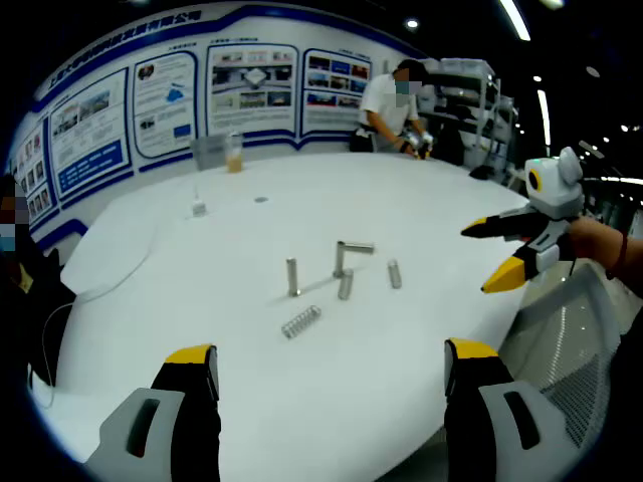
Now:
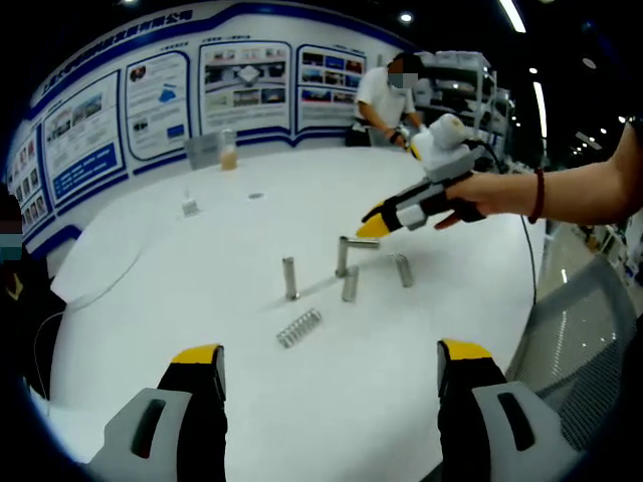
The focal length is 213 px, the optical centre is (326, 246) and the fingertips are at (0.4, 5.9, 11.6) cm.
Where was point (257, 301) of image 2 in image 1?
[262, 297]
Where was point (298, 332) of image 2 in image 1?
[300, 325]
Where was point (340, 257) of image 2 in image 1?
[337, 260]
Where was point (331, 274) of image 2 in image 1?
[328, 275]
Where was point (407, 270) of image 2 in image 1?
[397, 273]
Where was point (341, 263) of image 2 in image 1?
[338, 265]
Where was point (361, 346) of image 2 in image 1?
[354, 339]
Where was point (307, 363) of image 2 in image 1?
[307, 352]
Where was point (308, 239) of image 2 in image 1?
[309, 242]
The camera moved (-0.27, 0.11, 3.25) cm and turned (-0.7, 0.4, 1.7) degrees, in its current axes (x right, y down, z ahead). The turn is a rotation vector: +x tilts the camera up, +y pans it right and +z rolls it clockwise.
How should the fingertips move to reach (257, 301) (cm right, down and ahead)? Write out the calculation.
Match in image 1: (262, 297)
Lens distortion: small
Corrected for the turn = (262, 297) rotated by (0.7, -0.4, -1.7) degrees = (262, 296)
Shift in x = 262 − 257 = 5 px, too small to triangulate
Depth by eye ≈ 24.3 cm
Right of the camera ≈ -8.3 cm
Down from the camera ≈ 6.7 cm
From the fingertips = (right, down, depth) − fingertips = (-8.3, 6.7, 24.3) − (0.4, 5.9, 11.6) = (-8.7, 0.8, 12.7) cm
Between the fingers? no
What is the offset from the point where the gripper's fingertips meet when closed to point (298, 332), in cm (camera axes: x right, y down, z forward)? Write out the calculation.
Match in image 1: (300, 325)
Lens distortion: small
Corrected for the turn = (300, 325) rotated by (0.7, -0.4, -1.7) degrees = (301, 323)
Shift in y = 323 − 332 = -9 px, too small to triangulate
Depth by eye ≈ 20.9 cm
Right of the camera ≈ -2.9 cm
Down from the camera ≈ 9.0 cm
From the fingertips = (right, down, depth) − fingertips = (-2.9, 9.0, 20.9) − (0.4, 5.9, 11.6) = (-3.3, 3.1, 9.3) cm
Between the fingers? no
